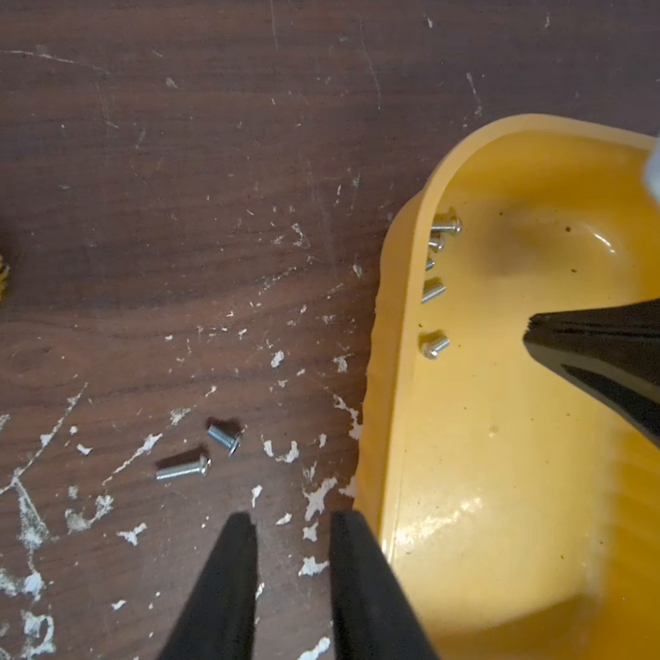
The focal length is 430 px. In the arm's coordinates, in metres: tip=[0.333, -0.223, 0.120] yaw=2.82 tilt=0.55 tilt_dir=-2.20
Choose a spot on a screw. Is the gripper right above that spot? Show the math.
Screw: pixel (195, 466)
Spot straight below the gripper: (245, 416)
Offset right in the picture ≈ -0.022 m
Offset up in the picture ≈ -0.019 m
Picture right, in the arm's axes = (cos(yaw), sin(yaw)) = (cos(2.82), sin(2.82)) = (-0.949, 0.316)
Picture up, in the arm's axes = (-sin(yaw), cos(yaw)) = (-0.316, -0.949)
Move = offset right · picture right + offset up · picture up = -0.022 · (-0.949, 0.316) + (-0.019) · (-0.316, -0.949) = (0.027, 0.011) m
Goal = tip + move = (0.333, -0.223) + (0.027, 0.011) = (0.360, -0.212) m
Length of the move = √(0.027² + 0.011²) = 0.029 m
Lined up (within 0.02 m)? 0.029 ≥ 0.02, so no
